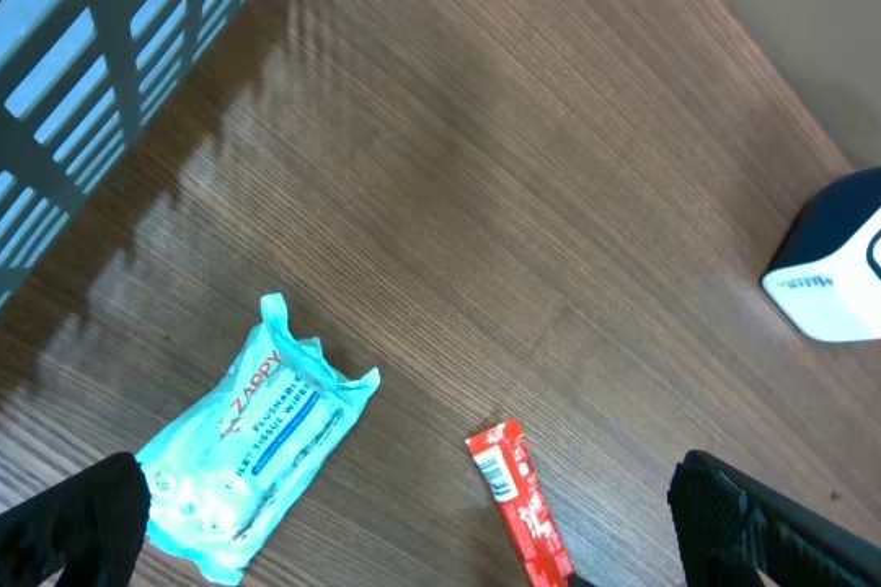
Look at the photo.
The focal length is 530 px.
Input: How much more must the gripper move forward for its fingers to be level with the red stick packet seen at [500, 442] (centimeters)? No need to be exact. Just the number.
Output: 18
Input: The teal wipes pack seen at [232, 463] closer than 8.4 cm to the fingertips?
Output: Nope.
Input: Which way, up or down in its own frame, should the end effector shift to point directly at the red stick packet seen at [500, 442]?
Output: down
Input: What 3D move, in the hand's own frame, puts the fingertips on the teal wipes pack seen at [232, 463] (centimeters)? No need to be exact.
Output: left: 8; down: 11; forward: 11
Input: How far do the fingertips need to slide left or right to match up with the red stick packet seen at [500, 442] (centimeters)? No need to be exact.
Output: right: 5
